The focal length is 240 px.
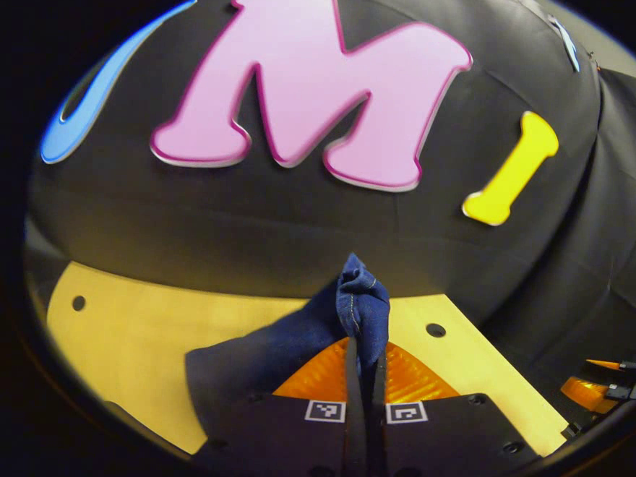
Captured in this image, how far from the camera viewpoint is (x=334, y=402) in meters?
0.07

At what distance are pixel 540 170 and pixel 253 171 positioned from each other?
51.9 centimetres

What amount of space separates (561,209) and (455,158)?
1.495 ft

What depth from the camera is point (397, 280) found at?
1.483 ft

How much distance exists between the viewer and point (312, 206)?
0.947ft

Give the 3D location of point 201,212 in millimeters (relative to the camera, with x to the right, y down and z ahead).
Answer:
(-150, -35, 267)

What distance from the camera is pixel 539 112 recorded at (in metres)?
0.20

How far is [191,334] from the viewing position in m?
0.37

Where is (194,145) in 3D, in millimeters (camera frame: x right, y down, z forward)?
(-137, -107, 203)

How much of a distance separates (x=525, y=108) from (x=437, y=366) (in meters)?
0.57

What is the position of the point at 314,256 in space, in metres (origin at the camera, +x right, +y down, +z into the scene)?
(-0.007, 0.033, 0.362)

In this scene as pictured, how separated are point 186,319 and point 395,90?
54.8 centimetres

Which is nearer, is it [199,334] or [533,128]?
[533,128]

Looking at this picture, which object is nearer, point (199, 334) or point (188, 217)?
point (188, 217)

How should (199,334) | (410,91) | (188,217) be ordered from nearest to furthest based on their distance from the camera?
(410,91) → (188,217) → (199,334)

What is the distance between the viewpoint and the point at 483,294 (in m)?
0.52

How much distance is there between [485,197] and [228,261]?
1.472ft

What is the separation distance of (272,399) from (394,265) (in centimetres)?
37.7

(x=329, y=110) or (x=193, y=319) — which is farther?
(x=193, y=319)

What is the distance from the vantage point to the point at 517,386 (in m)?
0.26

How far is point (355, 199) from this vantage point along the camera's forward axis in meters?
0.29

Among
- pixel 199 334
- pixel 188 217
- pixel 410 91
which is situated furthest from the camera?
pixel 199 334

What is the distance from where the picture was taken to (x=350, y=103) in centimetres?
19.8
